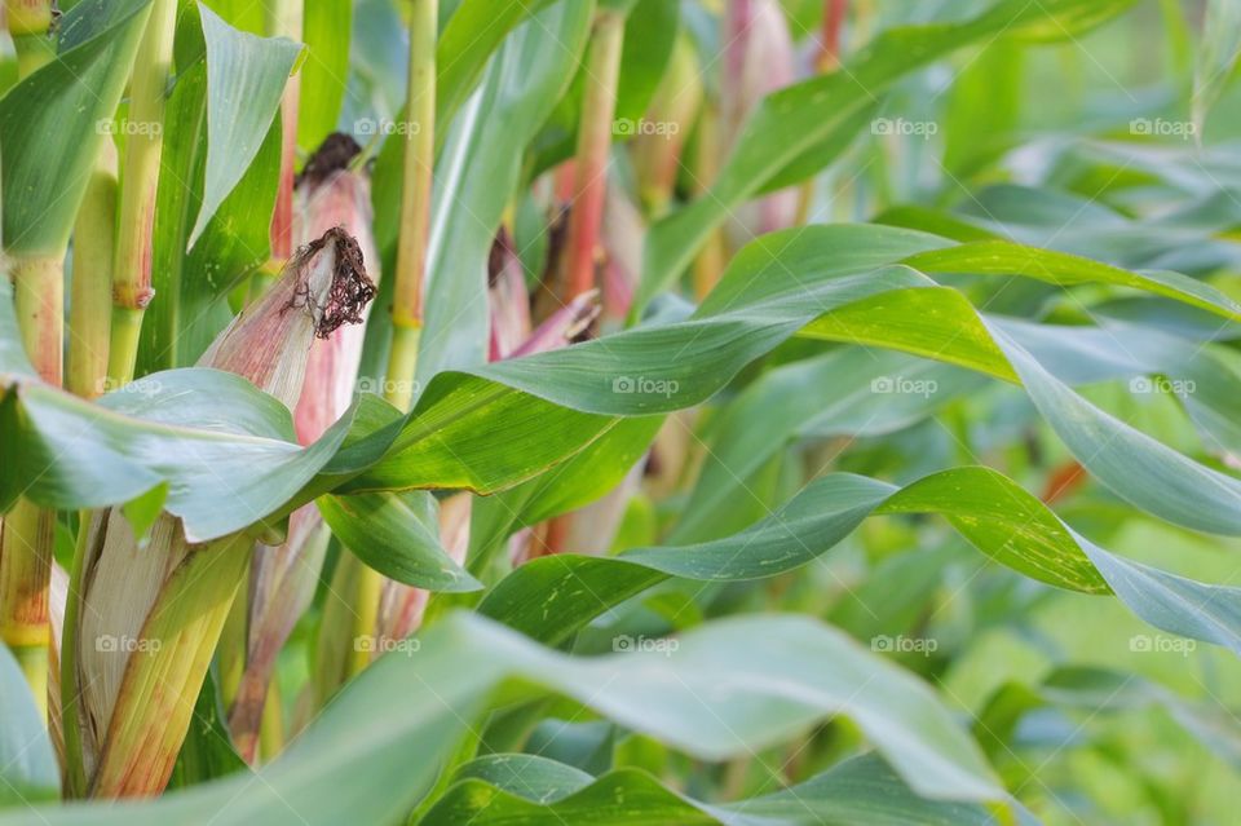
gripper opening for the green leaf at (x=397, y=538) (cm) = 4
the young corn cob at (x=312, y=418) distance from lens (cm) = 87
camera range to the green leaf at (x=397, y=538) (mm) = 770
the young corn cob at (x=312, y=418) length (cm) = 29
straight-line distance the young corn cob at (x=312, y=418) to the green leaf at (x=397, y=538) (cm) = 12
